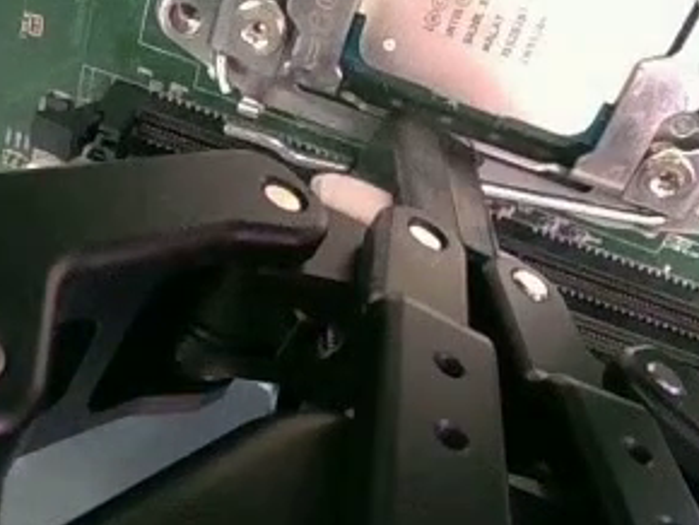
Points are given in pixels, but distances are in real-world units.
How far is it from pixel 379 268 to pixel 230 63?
67 mm

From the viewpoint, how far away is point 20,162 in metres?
0.180

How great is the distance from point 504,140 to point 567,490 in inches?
2.93

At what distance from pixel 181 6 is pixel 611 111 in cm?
7.2

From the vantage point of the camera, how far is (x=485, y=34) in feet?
0.467

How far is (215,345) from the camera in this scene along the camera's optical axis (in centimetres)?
10.7

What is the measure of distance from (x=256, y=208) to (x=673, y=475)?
51 mm

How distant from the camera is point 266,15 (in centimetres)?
14.8

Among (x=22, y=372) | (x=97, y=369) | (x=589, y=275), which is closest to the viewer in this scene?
(x=22, y=372)

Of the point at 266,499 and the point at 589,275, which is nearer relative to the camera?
the point at 266,499

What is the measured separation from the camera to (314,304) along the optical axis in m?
0.108

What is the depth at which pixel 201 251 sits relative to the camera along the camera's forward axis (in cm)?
9.6

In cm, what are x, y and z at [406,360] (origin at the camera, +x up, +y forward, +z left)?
(-0.9, 8.9, -0.5)

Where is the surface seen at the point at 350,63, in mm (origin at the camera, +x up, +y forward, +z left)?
(32, 151, 0)

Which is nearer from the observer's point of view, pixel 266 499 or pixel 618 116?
pixel 266 499

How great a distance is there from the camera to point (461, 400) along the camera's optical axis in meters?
0.088

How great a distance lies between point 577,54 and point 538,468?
0.226 ft

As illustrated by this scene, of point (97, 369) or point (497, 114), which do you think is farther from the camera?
point (497, 114)

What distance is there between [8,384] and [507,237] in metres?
0.116

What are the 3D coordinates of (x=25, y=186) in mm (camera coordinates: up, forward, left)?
(7, 88, 30)

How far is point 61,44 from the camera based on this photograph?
16.4 cm

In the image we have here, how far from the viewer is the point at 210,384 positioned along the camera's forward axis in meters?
0.110

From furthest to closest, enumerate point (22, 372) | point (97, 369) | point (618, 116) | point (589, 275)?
point (589, 275) > point (618, 116) > point (97, 369) > point (22, 372)
